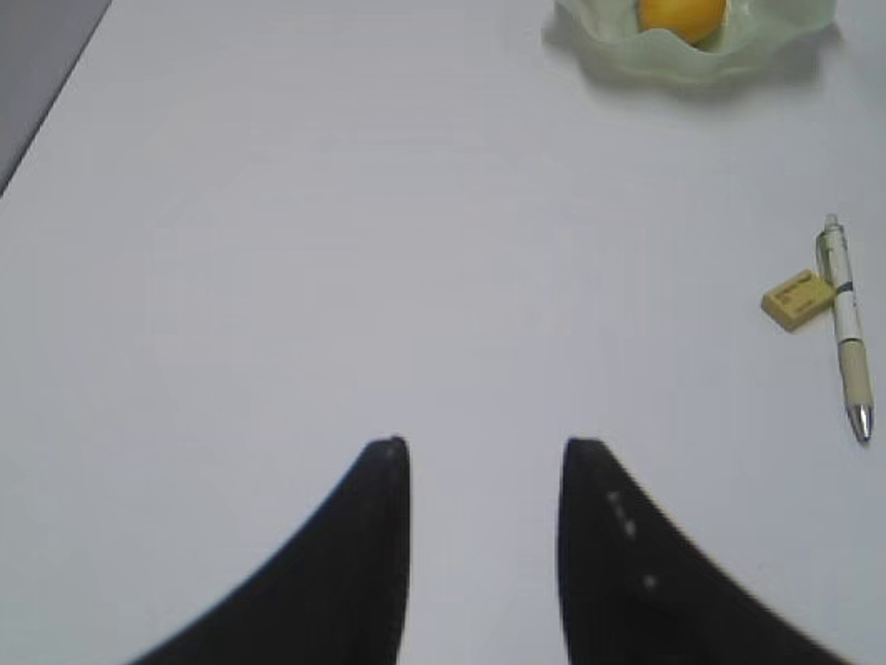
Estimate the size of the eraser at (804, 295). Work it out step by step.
Physical span ≈ 3.5 cm
Edges: (772, 315), (826, 282)
Span in the image = sqrt((826 - 772)^2 + (315 - 282)^2) = 63 px
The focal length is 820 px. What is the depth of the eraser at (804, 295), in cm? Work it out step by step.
Depth = focal length * physical span / span in the image = 820 * 3.5 / 63 = 45.6 cm
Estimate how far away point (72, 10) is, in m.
0.606
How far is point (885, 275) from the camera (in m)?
0.451
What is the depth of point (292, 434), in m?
0.396
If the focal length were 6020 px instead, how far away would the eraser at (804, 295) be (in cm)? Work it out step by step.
Depth = focal length * physical span / span in the image = 6020 * 3.5 / 63 = 334.4 cm
